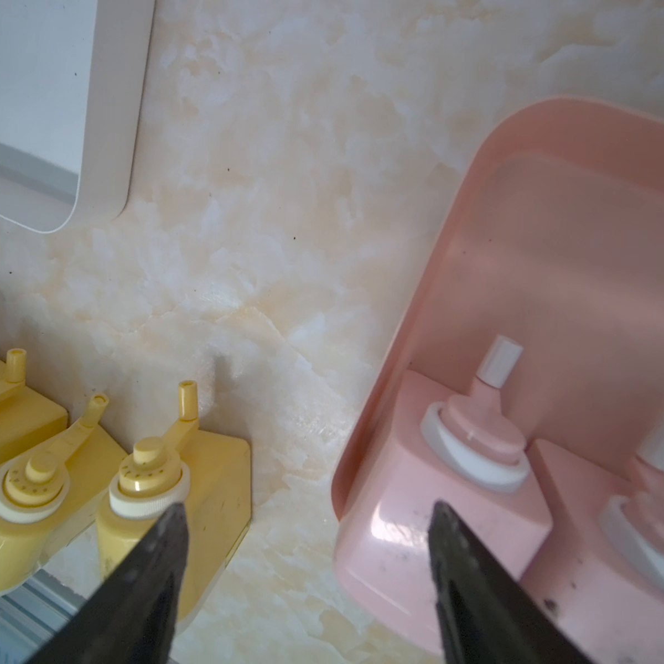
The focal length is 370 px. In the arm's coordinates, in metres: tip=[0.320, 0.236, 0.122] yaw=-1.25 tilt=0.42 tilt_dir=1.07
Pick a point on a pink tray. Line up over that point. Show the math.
Pink tray: pixel (651, 229)
Spot straight below the gripper: (371, 387)
Error right in the image ≈ 0.112 m
Error up in the image ≈ 0.076 m
Image right, in the arm's axes = (cos(yaw), sin(yaw)) = (cos(-1.25), sin(-1.25)) = (0.315, -0.949)
Image up, in the arm's axes = (-sin(yaw), cos(yaw)) = (0.949, 0.315)
Move = error right * image right + error up * image up = 0.112 * (0.315, -0.949) + 0.076 * (0.949, 0.315) = (0.107, -0.082) m
Goal = tip + move = (0.320, 0.236) + (0.107, -0.082) = (0.427, 0.154) m
Distance to move = sqrt(0.107^2 + (-0.082)^2) = 0.135 m
Lined up already (within 0.02 m)? 0.135 >= 0.02, so no
